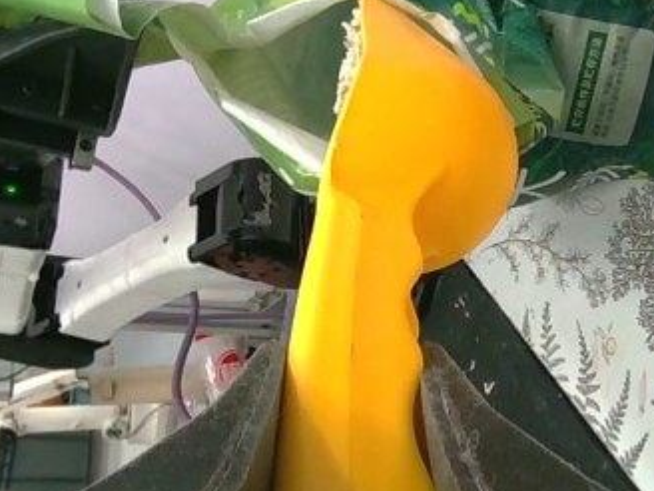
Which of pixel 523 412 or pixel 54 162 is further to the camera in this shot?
pixel 54 162

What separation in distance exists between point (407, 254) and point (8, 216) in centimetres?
39.0

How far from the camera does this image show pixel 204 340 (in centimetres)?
108.6

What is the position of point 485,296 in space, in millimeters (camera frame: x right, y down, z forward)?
(95, 31, 466)

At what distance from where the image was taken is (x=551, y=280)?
39.4 centimetres

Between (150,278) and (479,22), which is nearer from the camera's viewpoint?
(479,22)

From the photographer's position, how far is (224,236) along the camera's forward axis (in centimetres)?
54.6

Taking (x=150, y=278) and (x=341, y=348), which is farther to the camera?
(x=150, y=278)

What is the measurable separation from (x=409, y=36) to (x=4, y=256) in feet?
1.451

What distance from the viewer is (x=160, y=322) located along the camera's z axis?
2.996 ft

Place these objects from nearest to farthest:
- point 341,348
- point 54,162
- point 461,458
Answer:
point 461,458, point 341,348, point 54,162

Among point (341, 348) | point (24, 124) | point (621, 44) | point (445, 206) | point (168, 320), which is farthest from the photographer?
point (168, 320)

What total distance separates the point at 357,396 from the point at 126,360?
1142 mm

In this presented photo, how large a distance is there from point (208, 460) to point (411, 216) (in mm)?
88

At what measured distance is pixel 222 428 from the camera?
0.099 meters

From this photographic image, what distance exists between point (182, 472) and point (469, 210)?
118 millimetres

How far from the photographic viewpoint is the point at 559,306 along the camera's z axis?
1.266 ft

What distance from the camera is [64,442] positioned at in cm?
304.3

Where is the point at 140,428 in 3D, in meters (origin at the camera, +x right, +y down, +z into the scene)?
(-0.352, 0.346, 1.495)

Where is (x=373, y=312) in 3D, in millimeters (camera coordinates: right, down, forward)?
(8, 12, 135)

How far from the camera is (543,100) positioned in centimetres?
27.7

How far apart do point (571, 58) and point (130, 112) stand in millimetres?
650

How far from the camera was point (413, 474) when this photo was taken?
108mm
